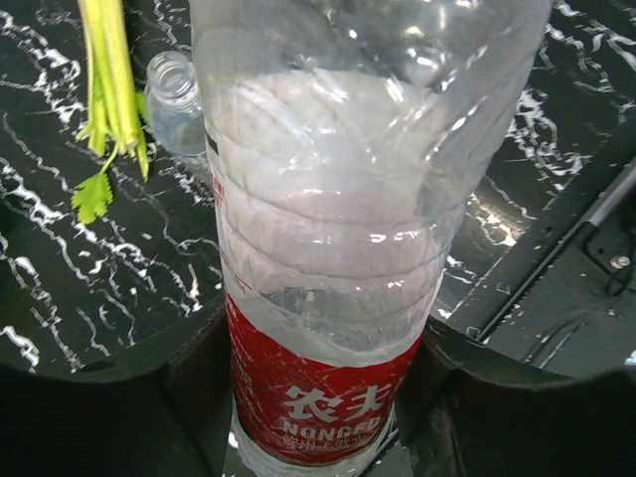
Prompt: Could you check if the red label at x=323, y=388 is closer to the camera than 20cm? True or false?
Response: true

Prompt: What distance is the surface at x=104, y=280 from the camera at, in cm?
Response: 41.0cm

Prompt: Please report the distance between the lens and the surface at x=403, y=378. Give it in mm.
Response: 100mm

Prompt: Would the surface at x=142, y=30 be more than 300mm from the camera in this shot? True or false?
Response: true

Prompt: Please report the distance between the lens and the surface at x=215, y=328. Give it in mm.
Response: 100mm

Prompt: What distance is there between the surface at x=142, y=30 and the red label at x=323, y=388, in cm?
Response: 50.5cm

